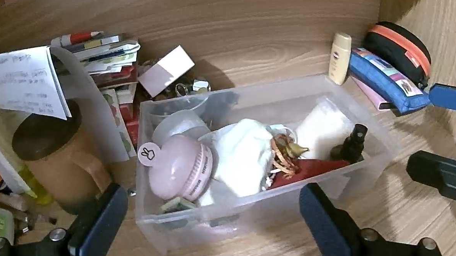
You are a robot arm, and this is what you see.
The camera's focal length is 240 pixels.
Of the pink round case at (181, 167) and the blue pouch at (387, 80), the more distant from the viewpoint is the blue pouch.
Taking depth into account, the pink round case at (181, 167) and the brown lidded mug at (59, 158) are 0.118 m apart.
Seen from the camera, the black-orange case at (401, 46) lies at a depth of 0.306 m.
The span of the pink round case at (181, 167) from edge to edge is 0.051 m.
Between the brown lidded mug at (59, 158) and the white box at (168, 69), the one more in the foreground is the brown lidded mug.
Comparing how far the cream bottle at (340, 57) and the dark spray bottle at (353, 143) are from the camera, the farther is the cream bottle.
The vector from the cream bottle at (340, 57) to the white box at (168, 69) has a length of 0.310 m.
